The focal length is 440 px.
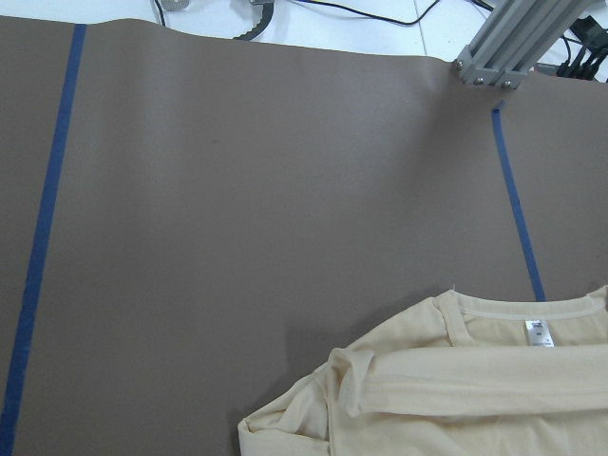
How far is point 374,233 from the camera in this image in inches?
14.55

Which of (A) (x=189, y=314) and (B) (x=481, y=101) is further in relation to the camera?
(B) (x=481, y=101)

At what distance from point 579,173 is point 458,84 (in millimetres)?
152

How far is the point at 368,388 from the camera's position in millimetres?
316

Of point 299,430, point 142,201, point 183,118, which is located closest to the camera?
point 299,430

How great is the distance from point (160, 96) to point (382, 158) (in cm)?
20.3

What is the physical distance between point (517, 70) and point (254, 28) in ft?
1.04

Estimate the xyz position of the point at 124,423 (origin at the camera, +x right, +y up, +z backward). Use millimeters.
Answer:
(-114, -122, -280)

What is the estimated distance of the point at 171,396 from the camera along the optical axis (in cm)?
29.1

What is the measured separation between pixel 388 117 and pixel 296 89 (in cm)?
9.1

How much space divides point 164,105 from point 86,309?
0.590 ft

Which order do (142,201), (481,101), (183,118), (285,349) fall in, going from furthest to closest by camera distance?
(481,101) > (183,118) > (142,201) > (285,349)

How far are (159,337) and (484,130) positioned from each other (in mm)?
357

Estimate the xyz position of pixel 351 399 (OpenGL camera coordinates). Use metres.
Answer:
(0.033, -0.119, -0.311)

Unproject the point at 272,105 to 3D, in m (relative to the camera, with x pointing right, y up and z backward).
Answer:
(-0.029, 0.113, -0.401)

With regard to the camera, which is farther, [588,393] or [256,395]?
[588,393]

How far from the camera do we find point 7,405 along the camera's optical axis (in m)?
0.27

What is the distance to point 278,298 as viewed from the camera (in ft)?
1.09

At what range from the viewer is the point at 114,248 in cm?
32.2

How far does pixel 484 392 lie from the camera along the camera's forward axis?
0.33 metres

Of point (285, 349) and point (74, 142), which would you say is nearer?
point (285, 349)

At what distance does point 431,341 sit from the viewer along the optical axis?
343mm

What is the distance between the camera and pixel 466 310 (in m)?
0.36
